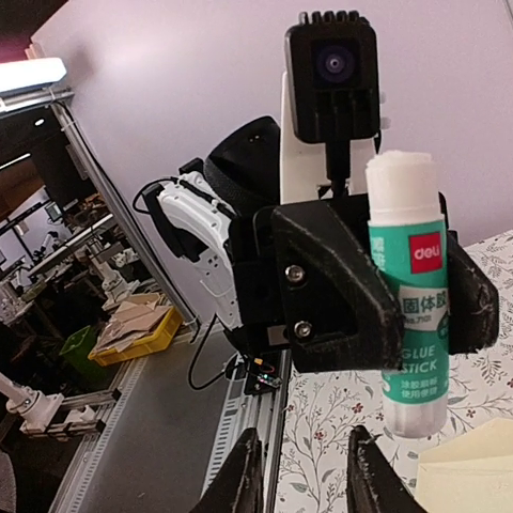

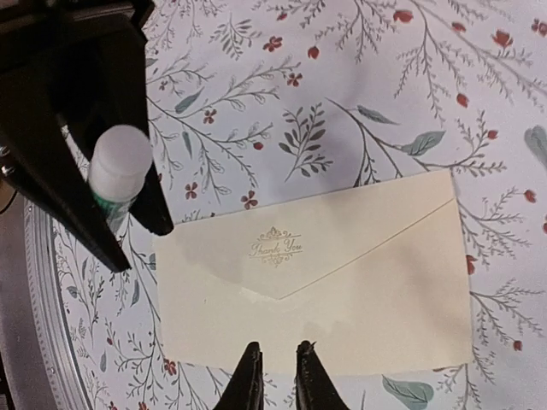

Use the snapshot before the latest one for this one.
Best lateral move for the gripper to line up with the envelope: right.
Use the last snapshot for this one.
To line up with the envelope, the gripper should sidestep right.
